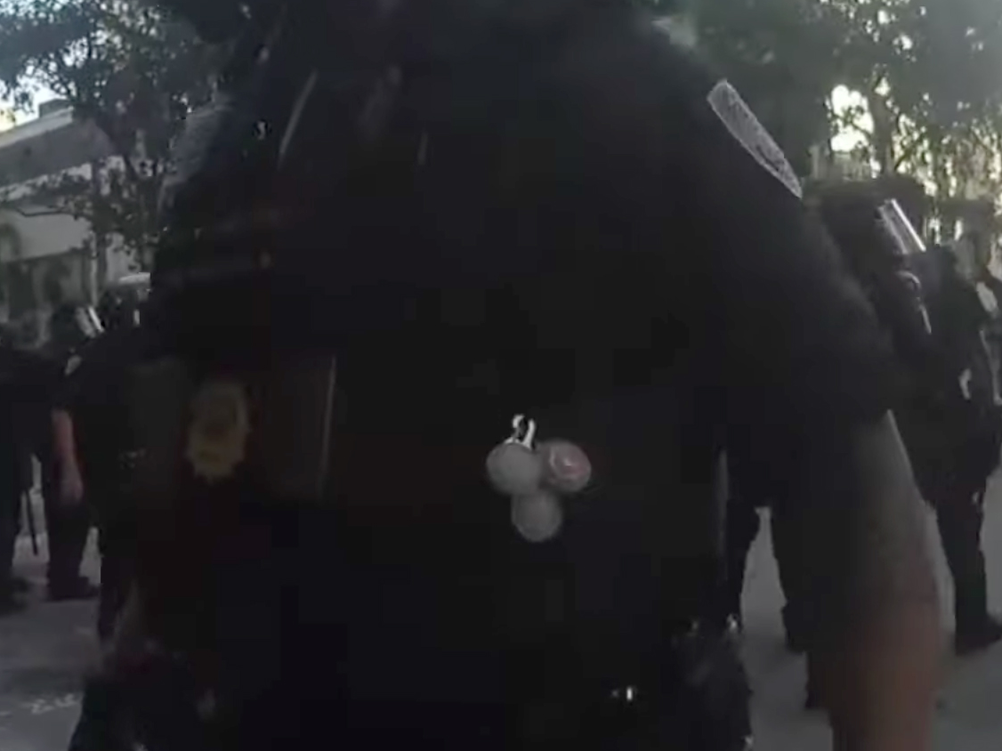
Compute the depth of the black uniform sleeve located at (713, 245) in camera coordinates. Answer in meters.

1.14m

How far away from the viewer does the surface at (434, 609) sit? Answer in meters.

1.20m

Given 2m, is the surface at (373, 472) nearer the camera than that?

Yes

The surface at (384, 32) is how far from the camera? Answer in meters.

1.27m

